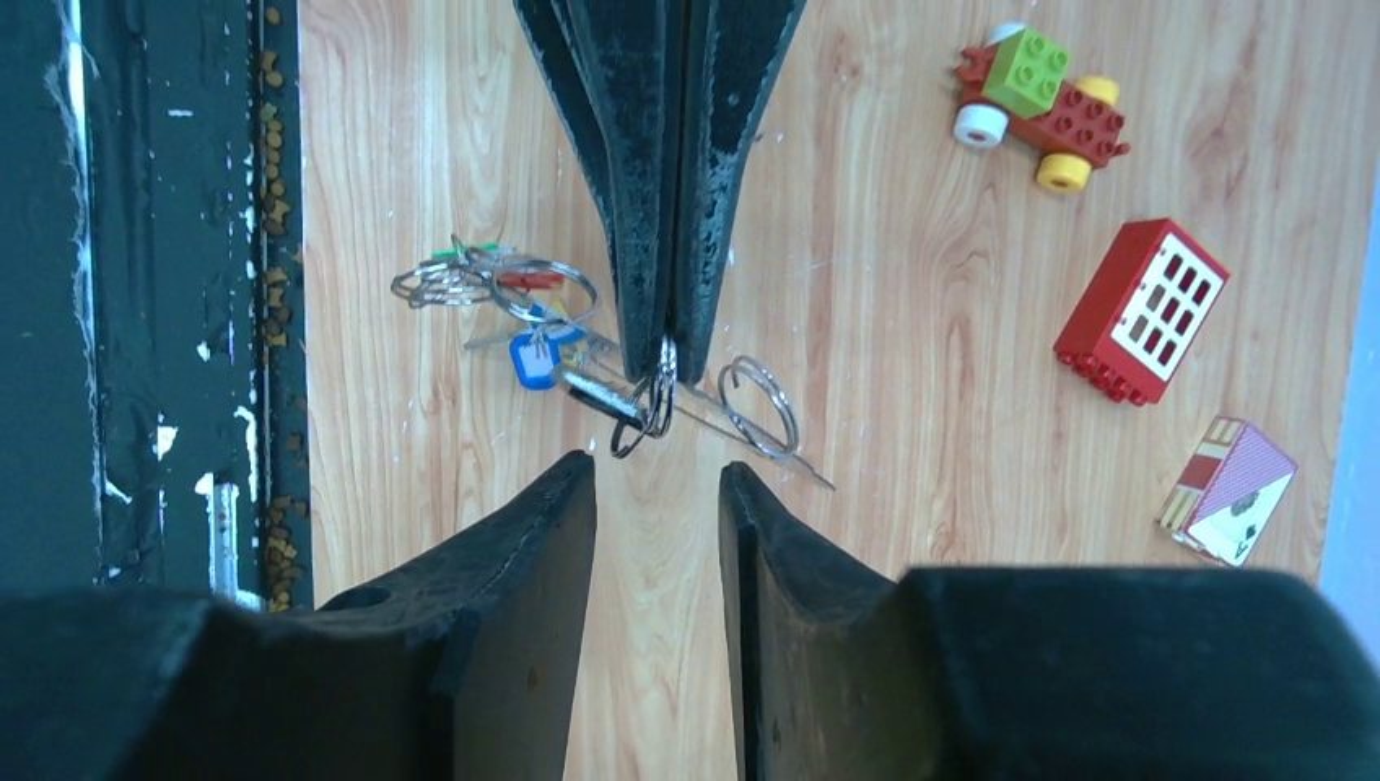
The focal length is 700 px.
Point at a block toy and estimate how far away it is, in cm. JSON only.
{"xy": [1157, 283], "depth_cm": 41.8}
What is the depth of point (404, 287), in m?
0.334
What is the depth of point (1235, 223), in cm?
47.1
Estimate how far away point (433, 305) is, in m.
0.341
